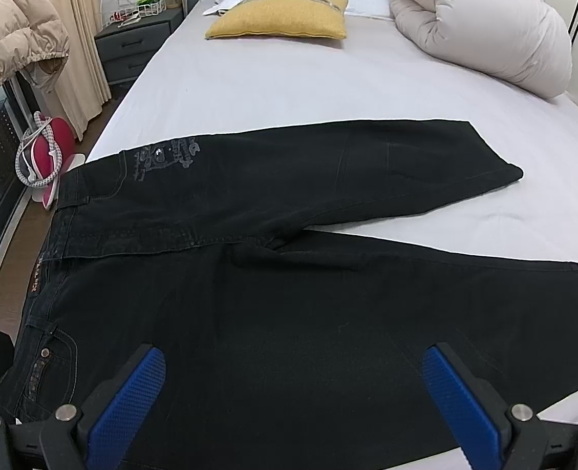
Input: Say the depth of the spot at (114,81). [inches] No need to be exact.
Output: 65in
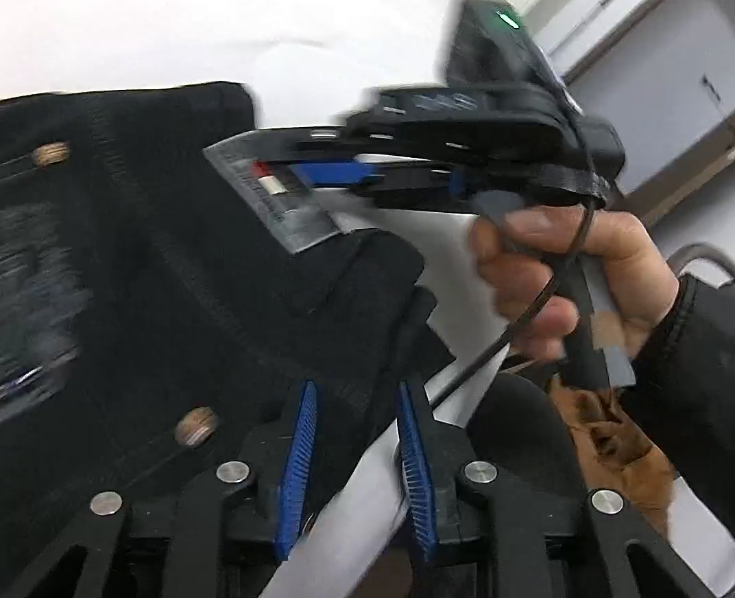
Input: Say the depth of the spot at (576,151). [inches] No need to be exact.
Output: 7in
